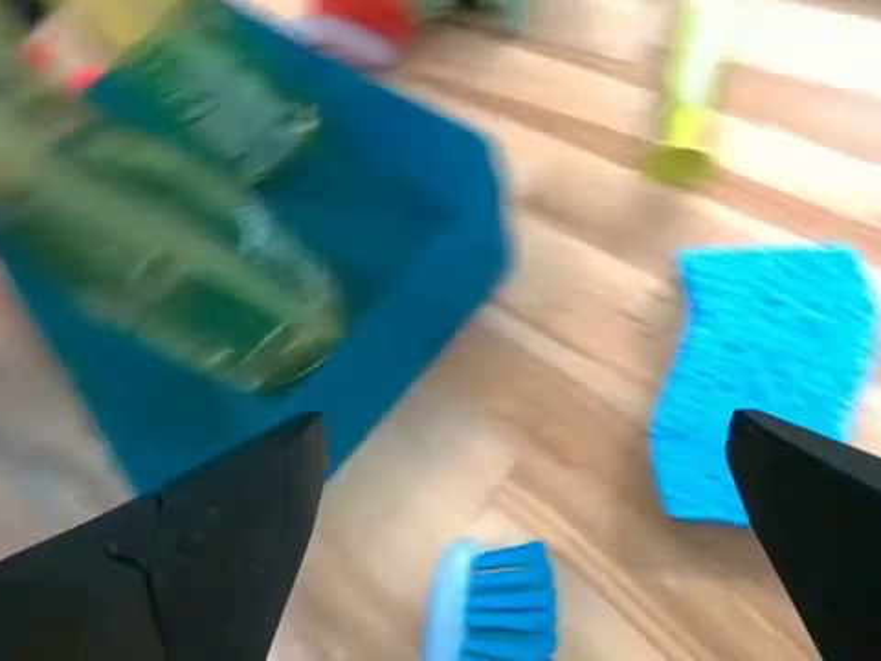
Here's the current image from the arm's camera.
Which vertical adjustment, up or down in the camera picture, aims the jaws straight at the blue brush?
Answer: Down, as the camera sees it.
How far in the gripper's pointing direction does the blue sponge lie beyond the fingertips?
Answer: 9.8 cm ahead.
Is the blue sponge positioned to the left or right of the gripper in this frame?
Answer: Right.
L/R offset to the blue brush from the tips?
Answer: I'd say 0.6 cm to the left.
